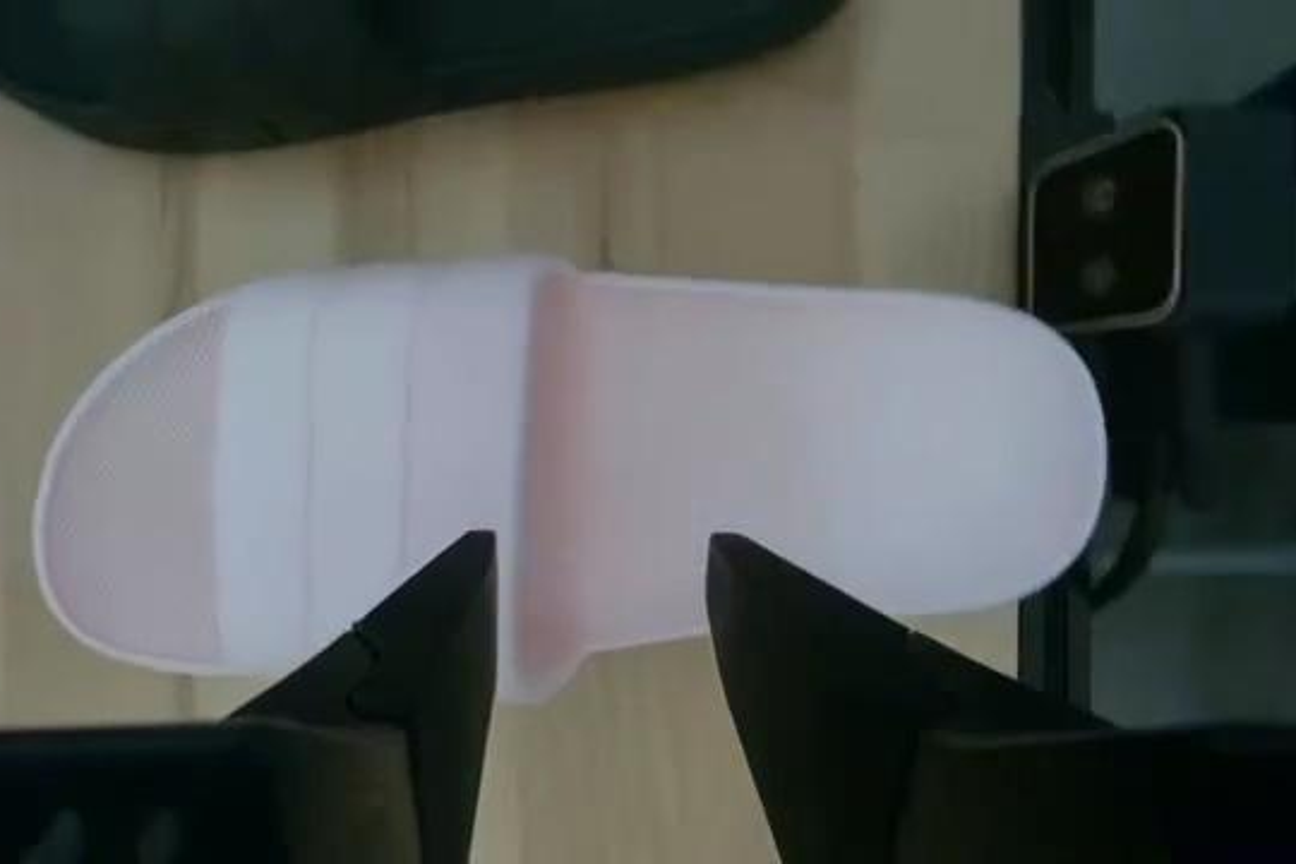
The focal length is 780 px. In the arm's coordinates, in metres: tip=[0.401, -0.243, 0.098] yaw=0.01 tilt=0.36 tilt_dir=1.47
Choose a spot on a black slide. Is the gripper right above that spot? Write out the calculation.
Black slide: pixel (178, 75)
Where the gripper would land: (577, 524)
Error right in the image ≈ -0.087 m
Error up in the image ≈ 0.100 m
Image right, in the arm's axes = (cos(yaw), sin(yaw)) = (cos(0.01), sin(0.01)) = (1.000, 0.010)
Image up, in the arm's axes = (-sin(yaw), cos(yaw)) = (-0.010, 1.000)
Move = error right × image right + error up × image up = -0.087 × (1.000, 0.010) + 0.100 × (-0.010, 1.000) = (-0.088, 0.099) m
Goal = tip + move = (0.401, -0.243) + (-0.088, 0.099) = (0.313, -0.144) m
Length of the move = √((-0.088)² + 0.099²) = 0.132 m
Lined up (within 0.02 m)? 0.132 ≥ 0.02, so no
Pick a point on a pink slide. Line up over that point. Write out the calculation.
Pink slide: pixel (764, 394)
Where the gripper would land: (577, 524)
Error right in the image ≈ 0.046 m
Error up in the image ≈ 0.031 m
Image right, in the arm's axes = (cos(yaw), sin(yaw)) = (cos(0.01), sin(0.01)) = (1.000, 0.010)
Image up, in the arm's axes = (-sin(yaw), cos(yaw)) = (-0.010, 1.000)
Move = error right × image right + error up × image up = 0.046 × (1.000, 0.010) + 0.031 × (-0.010, 1.000) = (0.046, 0.031) m
Goal = tip + move = (0.401, -0.243) + (0.046, 0.031) = (0.447, -0.212) m
Length of the move = √(0.046² + 0.031²) = 0.055 m
Lined up before moving (within 0.02 m)? 0.055 ≥ 0.02, so no
